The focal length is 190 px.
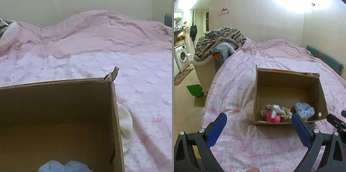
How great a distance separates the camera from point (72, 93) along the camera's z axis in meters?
0.292

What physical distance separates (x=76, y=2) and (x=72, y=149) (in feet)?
5.266

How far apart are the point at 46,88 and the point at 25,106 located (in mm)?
59

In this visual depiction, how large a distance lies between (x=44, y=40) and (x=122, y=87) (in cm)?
99.3

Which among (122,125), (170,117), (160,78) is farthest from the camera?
(160,78)

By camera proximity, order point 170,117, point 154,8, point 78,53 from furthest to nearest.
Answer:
1. point 154,8
2. point 78,53
3. point 170,117

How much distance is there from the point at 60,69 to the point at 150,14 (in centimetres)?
141.0

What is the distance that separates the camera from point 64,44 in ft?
3.992

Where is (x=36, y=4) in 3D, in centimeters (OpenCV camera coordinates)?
(-40.6, -77.1, 158.6)

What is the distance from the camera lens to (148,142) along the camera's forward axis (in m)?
0.366

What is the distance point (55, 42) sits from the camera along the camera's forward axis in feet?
4.236

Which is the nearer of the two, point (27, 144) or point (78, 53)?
point (27, 144)

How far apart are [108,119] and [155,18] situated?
1738 millimetres

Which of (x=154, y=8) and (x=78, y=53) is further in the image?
(x=154, y=8)

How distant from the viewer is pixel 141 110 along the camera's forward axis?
0.463 metres

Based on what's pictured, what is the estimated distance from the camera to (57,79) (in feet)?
2.277

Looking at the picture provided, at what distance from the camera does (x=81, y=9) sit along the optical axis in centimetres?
167.5

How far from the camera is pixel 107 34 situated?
1.333 m

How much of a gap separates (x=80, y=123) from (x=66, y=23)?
133.0 cm

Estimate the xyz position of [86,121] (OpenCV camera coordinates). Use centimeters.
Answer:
(0.0, 6.5, 34.4)

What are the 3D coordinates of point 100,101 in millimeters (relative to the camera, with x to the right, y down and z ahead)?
(23, 25, 305)

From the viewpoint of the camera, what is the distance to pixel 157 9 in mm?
1679

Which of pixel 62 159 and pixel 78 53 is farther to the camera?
pixel 78 53
